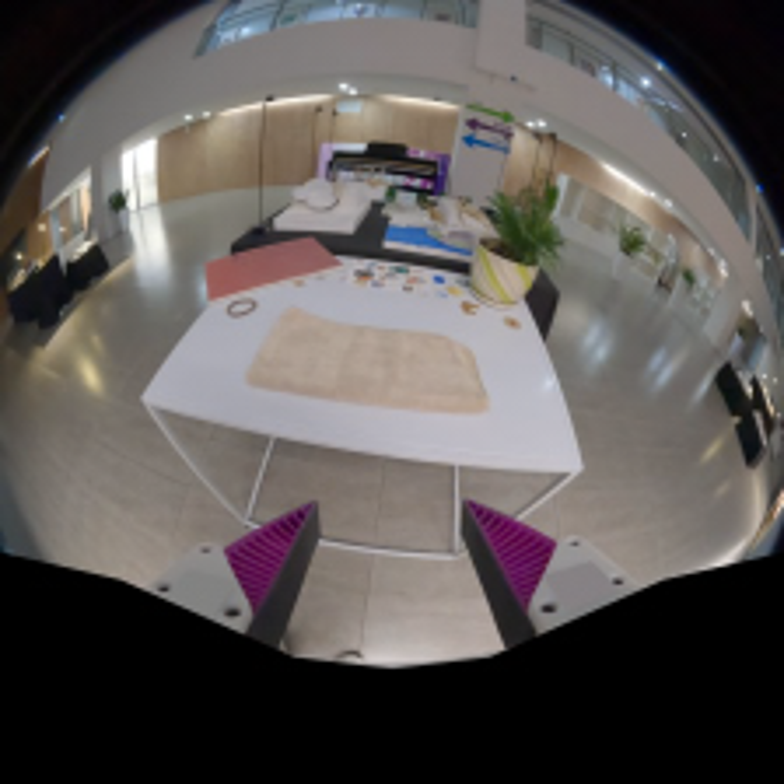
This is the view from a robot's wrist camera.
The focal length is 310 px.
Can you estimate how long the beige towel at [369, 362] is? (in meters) 0.391 m
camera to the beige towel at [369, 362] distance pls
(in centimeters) 52.5 cm
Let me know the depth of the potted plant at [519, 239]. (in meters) 0.602 m
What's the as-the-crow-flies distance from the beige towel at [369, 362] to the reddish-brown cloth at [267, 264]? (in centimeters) 50.1 cm
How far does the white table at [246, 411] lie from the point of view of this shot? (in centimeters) 44.7 cm
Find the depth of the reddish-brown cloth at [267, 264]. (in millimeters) 764 mm
